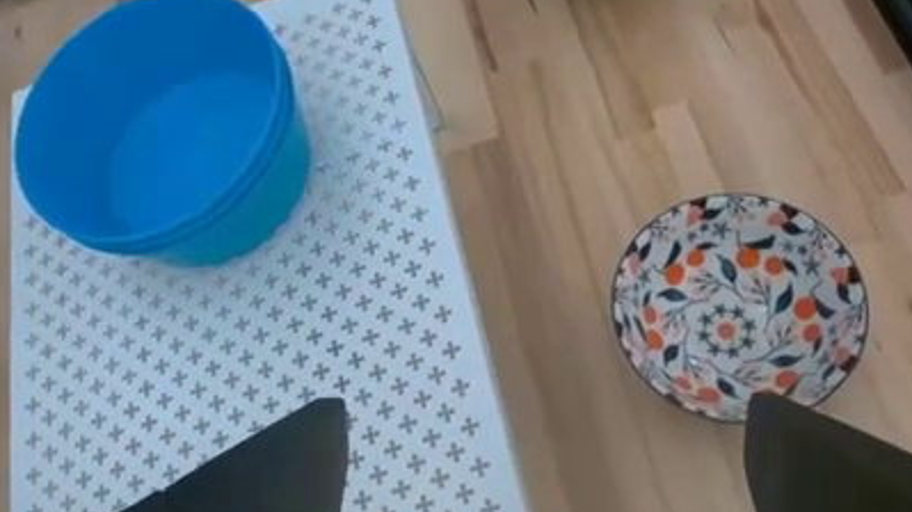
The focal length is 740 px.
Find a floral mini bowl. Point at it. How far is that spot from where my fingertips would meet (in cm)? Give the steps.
Where the fingertips would meet: pixel (552, 426), depth ≈ 10.9 cm
Floral mini bowl: pixel (739, 309), depth ≈ 41.0 cm
Ahead = object depth - fingertip depth = 41.0 - 10.9 = 30.1 cm
Right of the fingertips ≈ 13.3 cm
Down from the fingertips ≈ -1.3 cm
Straight-line distance = sqrt(ahead^2 + right^2 + down^2) = sqrt(30.1^2 + 13.3^2 + (-1.3)^2) = 32.9 cm
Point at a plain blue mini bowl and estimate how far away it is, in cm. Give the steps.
Location: (158, 142)
Edge pixels: (19, 125), (302, 125)
Apparent size = 302 - 19 = 283 px
Actual size ≈ 12.1 cm
Distance = focal length * actual size / apparent size = 740 * 12.1 / 283 = 31.6 cm
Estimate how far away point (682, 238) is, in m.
0.399
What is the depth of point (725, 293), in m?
0.413
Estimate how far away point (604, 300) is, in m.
0.439
